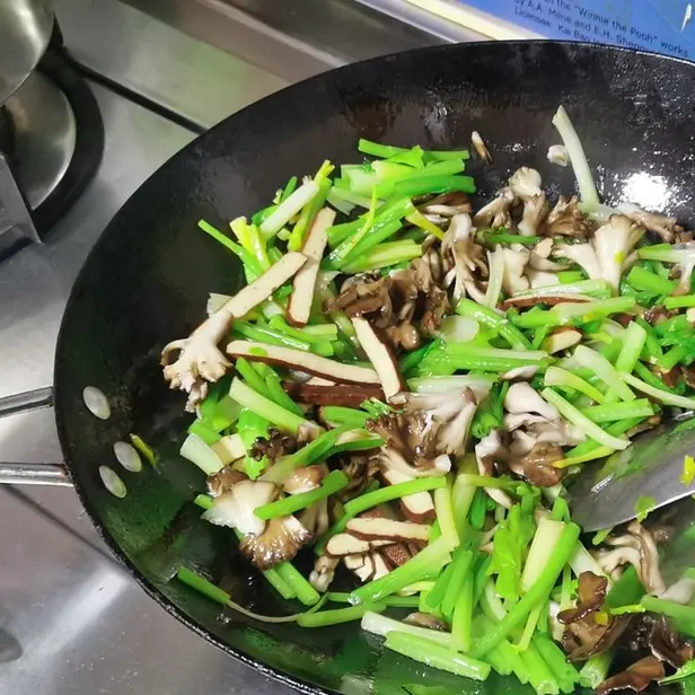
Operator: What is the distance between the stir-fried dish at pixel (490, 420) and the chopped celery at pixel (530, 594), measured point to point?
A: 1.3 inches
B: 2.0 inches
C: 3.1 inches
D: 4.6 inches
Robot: C
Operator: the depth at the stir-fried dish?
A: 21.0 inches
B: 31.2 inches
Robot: A
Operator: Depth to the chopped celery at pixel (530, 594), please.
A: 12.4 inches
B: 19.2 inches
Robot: B
